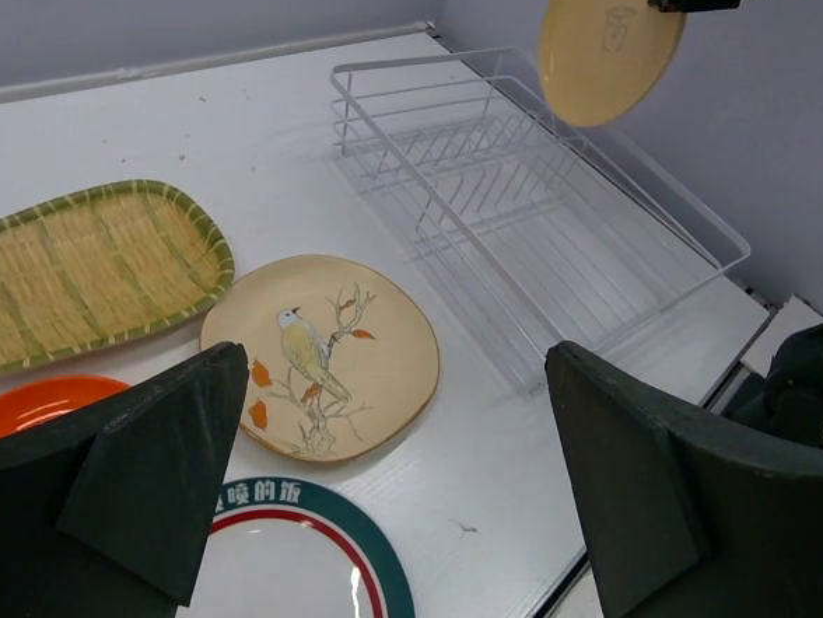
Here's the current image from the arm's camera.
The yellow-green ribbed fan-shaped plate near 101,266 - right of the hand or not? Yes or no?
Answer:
no
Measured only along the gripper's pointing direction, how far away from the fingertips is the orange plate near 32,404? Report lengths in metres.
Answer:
For the fingertips to be even with the orange plate near 32,404, the arm must advance 0.099 metres.
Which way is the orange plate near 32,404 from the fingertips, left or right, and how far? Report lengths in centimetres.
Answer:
The left/right gap between the gripper fingers and the orange plate near 32,404 measures 26.8 centimetres to the left.
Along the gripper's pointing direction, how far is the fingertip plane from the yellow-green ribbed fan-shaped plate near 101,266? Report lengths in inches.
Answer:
The fingertips would draw even with the yellow-green ribbed fan-shaped plate near 101,266 after a forward move of 9.2 inches.
